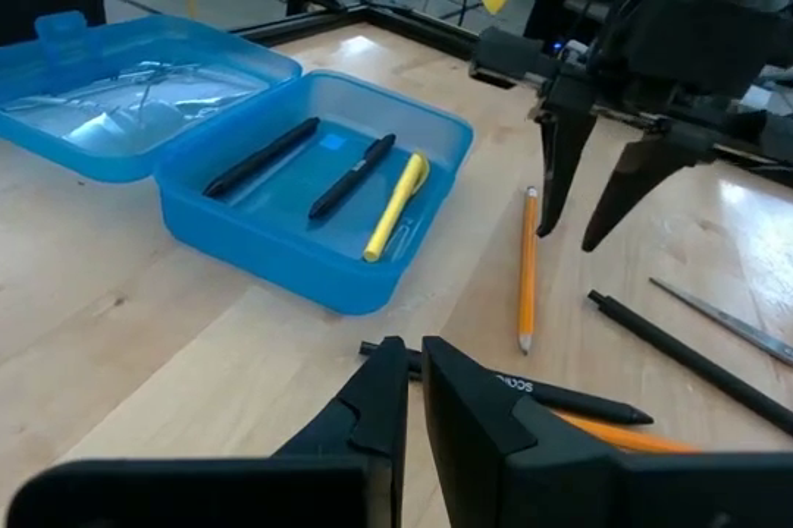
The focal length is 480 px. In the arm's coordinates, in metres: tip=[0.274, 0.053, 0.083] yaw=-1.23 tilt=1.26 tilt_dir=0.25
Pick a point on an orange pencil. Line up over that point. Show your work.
Orange pencil: at (529, 236)
Spot straight below the gripper: (329, 514)
Gap right in the picture: about 0.124 m
Gap up in the picture: about 0.192 m
Picture right, in the arm's axes = (cos(yaw), sin(yaw)) = (cos(-1.23), sin(-1.23)) = (0.334, -0.942)
Picture up, in the arm's axes = (-sin(yaw), cos(yaw)) = (0.942, 0.334)
Move = gap right * picture right + gap up * picture up = 0.124 * (0.334, -0.942) + 0.192 * (0.942, 0.334) = (0.222, -0.053) m
Target = tip + move = (0.274, 0.053) + (0.222, -0.053) = (0.496, 0.000) m
Length of the move = sqrt(0.222^2 + (-0.053)^2) = 0.228 m
Lined up before the move (within 0.02 m)? 0.228 >= 0.02, so no
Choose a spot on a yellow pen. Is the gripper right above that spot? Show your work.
Yellow pen: at (414, 173)
Spot straight below the gripper: (329, 514)
Gap right in the picture: about 0.037 m
Gap up in the picture: about 0.210 m
Picture right, in the arm's axes = (cos(yaw), sin(yaw)) = (cos(-1.23), sin(-1.23)) = (0.334, -0.942)
Picture up, in the arm's axes = (-sin(yaw), cos(yaw)) = (0.942, 0.334)
Move = gap right * picture right + gap up * picture up = 0.037 * (0.334, -0.942) + 0.210 * (0.942, 0.334) = (0.210, 0.035) m
Target = tip + move = (0.274, 0.053) + (0.210, 0.035) = (0.484, 0.088) m
Length of the move = sqrt(0.210^2 + 0.035^2) = 0.213 m
Lined up (within 0.02 m)? 0.213 >= 0.02, so no
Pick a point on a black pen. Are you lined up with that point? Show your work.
Black pen: at (376, 153)
Spot straight below the gripper: (329, 514)
Gap right in the picture: about 0.014 m
Gap up in the picture: about 0.240 m
Picture right, in the arm's axes = (cos(yaw), sin(yaw)) = (cos(-1.23), sin(-1.23)) = (0.334, -0.942)
Picture up, in the arm's axes = (-sin(yaw), cos(yaw)) = (0.942, 0.334)
Move = gap right * picture right + gap up * picture up = 0.014 * (0.334, -0.942) + 0.240 * (0.942, 0.334) = (0.231, 0.067) m
Target = tip + move = (0.274, 0.053) + (0.231, 0.067) = (0.505, 0.120) m
Length of the move = sqrt(0.231^2 + 0.067^2) = 0.241 m
Lined up (within 0.02 m)? 0.241 >= 0.02, so no
